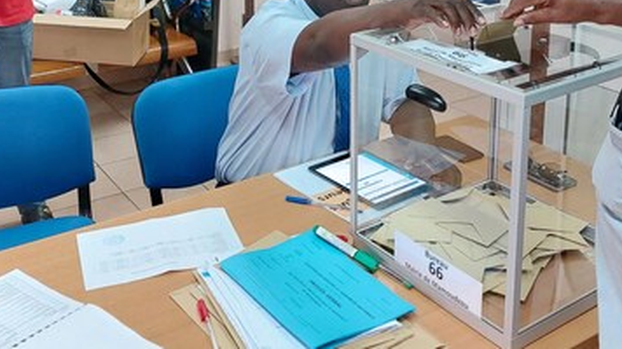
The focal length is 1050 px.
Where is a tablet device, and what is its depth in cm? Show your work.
Position in the image: (371, 178)
Opposite edges: (310, 166), (423, 191)
Size in pixels = √((423 - 310)² + (191 - 166)²) = 116 px
Physical size ≈ 22.3 cm
Depth = focal length × physical size / size in pixels = 1050 × 22.3 / 116 = 201.9 cm
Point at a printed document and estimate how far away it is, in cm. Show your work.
Position in the image: (156, 246)
Opposite edges: (81, 262), (234, 231)
Size in pixels = √((234 - 81)² + (262 - 231)²) = 156 px
Physical size ≈ 29.8 cm
Depth = focal length × physical size / size in pixels = 1050 × 29.8 / 156 = 200.6 cm
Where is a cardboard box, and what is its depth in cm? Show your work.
Position in the image: (93, 37)
Opposite edges: (34, 41), (149, 35)
Size in pixels = √((149 - 34)² + (41 - 35)²) = 115 px
Physical size ≈ 44.5 cm
Depth = focal length × physical size / size in pixels = 1050 × 44.5 / 115 = 406.3 cm
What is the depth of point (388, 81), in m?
1.977
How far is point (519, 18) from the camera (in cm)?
192.7
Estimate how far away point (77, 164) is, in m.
2.509
